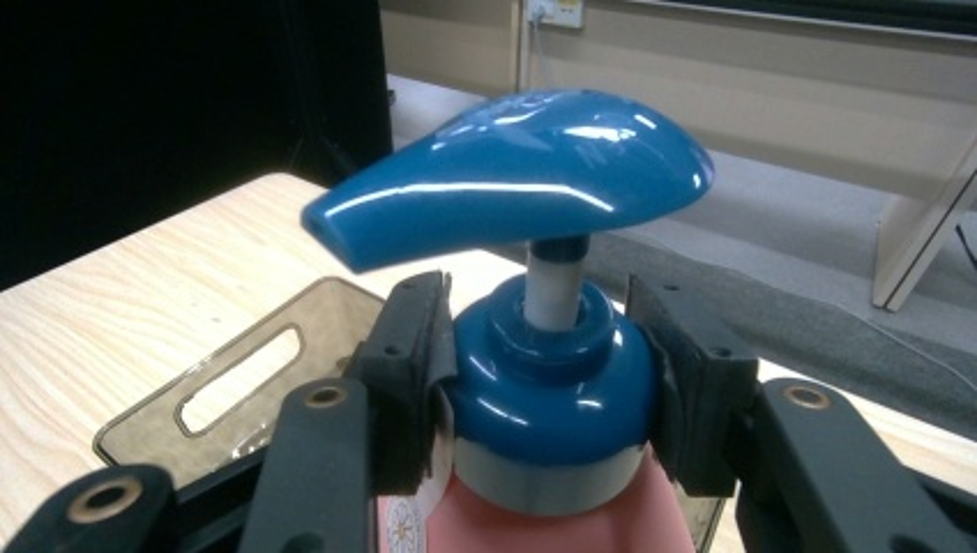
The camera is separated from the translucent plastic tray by 13.4 in.
